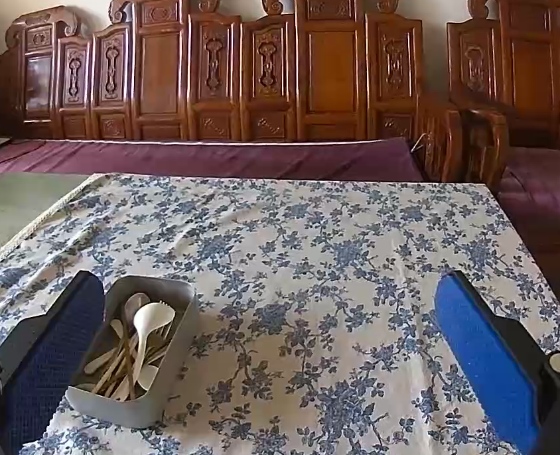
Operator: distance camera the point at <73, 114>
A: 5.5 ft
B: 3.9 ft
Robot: A
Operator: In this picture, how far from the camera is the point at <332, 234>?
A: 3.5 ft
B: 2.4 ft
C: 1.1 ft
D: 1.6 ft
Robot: B
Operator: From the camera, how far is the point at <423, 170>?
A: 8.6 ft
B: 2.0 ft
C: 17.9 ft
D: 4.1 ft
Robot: D
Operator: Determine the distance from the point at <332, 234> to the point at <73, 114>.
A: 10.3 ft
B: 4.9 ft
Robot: B
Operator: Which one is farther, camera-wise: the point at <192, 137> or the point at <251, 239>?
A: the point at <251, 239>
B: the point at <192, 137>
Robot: B
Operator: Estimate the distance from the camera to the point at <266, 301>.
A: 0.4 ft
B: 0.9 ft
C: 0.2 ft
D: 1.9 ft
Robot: D
